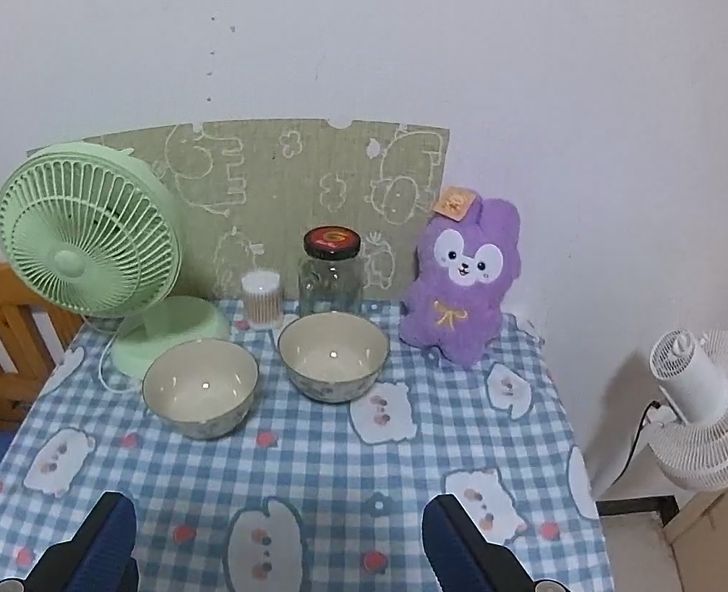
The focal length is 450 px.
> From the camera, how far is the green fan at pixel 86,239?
From where the picture was taken, the green fan at pixel 86,239 is about 0.352 m away.
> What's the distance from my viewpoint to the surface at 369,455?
The estimated depth of the surface at 369,455 from the camera is 0.459 m.
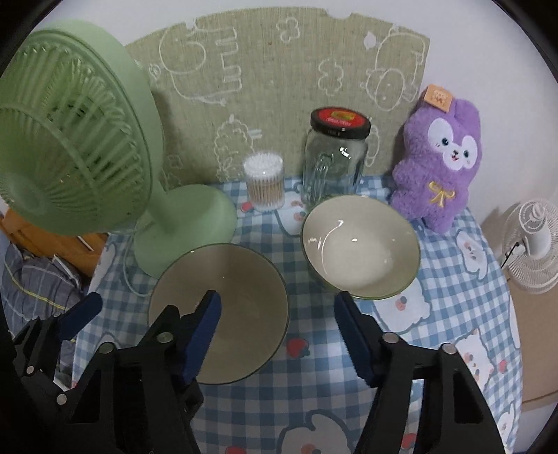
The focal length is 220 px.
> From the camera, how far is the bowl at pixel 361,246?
From where the picture was taken, the bowl at pixel 361,246 is about 0.237 m away.
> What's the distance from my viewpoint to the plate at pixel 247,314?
The estimated depth of the plate at pixel 247,314 from the camera is 0.197 m.
